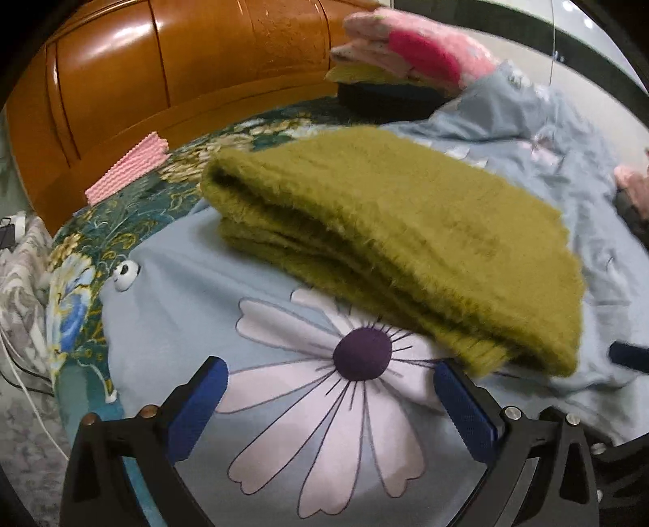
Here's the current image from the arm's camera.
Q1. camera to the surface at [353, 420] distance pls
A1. That's 11 cm.

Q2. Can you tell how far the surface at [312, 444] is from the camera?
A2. Roughly 10 cm from the viewpoint.

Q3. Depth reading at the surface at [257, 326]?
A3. Roughly 14 cm.

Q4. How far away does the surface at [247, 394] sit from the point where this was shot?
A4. Somewhere near 12 cm.

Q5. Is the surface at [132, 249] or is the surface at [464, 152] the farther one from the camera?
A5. The surface at [464, 152], it's more distant.

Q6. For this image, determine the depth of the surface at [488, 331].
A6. 10 cm or so.

